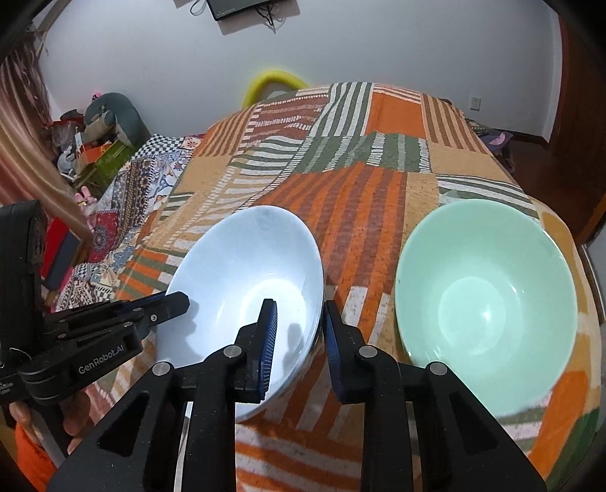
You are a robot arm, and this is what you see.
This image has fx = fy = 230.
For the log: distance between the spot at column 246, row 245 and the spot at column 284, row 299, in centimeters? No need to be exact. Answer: 5 cm
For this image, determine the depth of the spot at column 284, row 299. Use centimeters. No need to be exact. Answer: 17 cm
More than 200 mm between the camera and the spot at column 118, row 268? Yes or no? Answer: yes
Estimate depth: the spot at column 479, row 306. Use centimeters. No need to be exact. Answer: 13 cm
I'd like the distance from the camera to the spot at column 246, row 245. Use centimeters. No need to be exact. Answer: 18 cm
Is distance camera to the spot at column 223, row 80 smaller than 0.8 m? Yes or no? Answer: no
